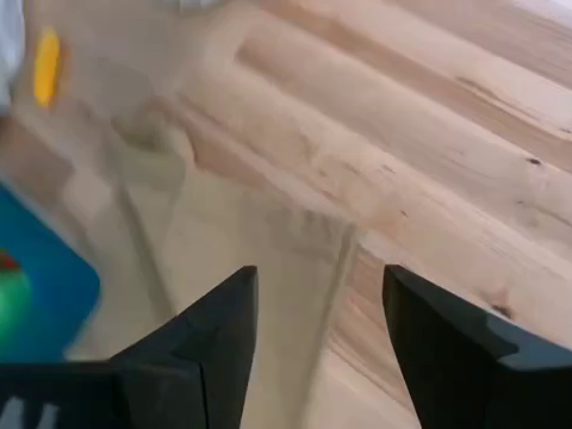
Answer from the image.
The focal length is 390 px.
From the lens, the spot at <265, 171> is about 267 millimeters away.
By my estimate, the spot at <252, 219> is 260 millimeters from the camera.
The spot at <565, 117> is at a depth of 228 millimeters.
From the lens, the spot at <24, 104> is about 329 millimeters away.
Seen from the camera, the spot at <543, 49> lies at a depth of 236 millimeters.
From the lens, the spot at <455, 285> is about 229 millimeters away.
The spot at <324, 223> appears at a camera distance of 247 millimeters.
The direct distance between the spot at <24, 104> and the spot at <265, 171> works out to 228 millimeters.
